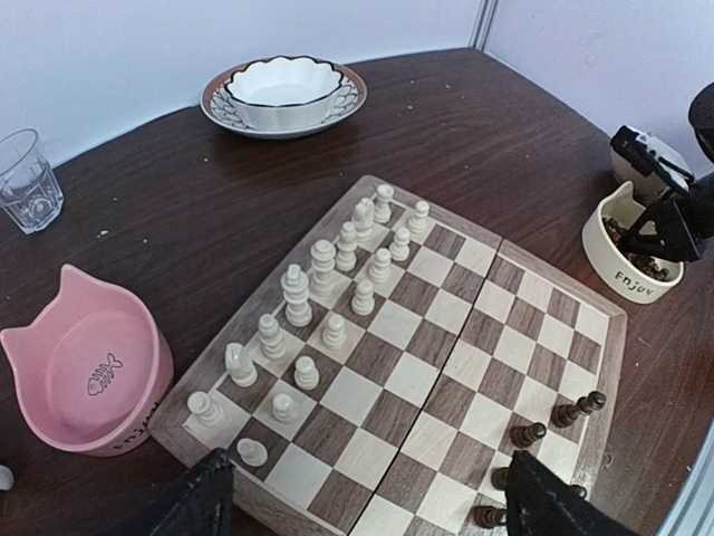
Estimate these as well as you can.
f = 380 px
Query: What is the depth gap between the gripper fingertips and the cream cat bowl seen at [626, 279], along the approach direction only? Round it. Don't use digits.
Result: Nine inches.
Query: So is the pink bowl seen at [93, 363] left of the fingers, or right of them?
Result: Left.
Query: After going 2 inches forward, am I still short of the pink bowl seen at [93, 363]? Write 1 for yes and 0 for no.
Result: 1
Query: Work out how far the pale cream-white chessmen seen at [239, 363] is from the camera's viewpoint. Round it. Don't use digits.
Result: Eight inches.
